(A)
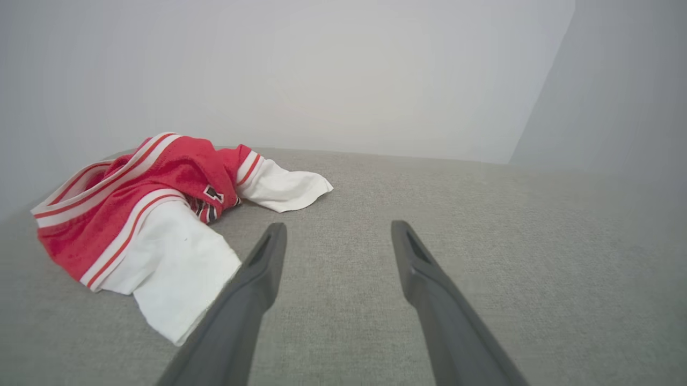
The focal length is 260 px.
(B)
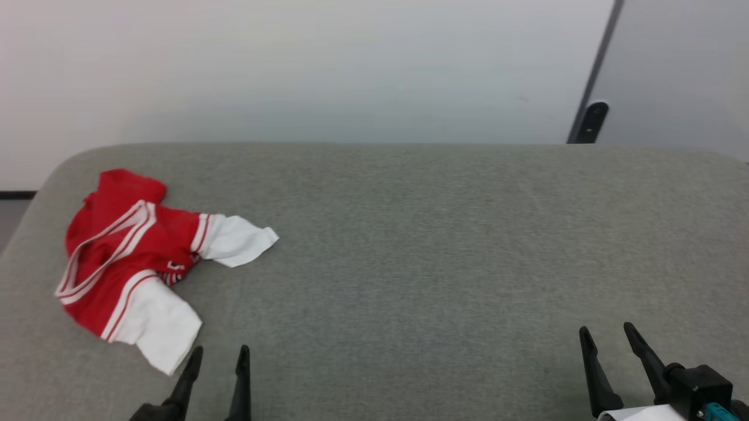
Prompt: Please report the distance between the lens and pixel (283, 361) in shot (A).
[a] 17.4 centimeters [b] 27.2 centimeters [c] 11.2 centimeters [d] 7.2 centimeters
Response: [a] 17.4 centimeters

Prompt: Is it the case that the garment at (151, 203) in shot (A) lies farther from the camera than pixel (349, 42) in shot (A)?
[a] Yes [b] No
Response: [b] No

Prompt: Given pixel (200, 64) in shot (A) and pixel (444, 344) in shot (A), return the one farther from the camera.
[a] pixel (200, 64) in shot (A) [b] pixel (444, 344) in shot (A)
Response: [a] pixel (200, 64) in shot (A)

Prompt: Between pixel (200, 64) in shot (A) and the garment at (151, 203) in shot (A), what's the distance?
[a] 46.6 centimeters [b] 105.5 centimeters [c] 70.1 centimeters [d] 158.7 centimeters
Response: [a] 46.6 centimeters

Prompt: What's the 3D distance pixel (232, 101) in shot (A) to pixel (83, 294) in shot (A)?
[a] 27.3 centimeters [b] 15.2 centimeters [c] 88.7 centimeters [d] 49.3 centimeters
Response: [d] 49.3 centimeters

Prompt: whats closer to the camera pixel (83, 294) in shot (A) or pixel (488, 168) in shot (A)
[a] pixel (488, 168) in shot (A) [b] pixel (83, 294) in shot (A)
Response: [b] pixel (83, 294) in shot (A)

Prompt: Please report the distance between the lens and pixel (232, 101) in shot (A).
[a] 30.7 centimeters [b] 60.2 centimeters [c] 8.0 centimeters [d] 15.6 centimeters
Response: [b] 60.2 centimeters

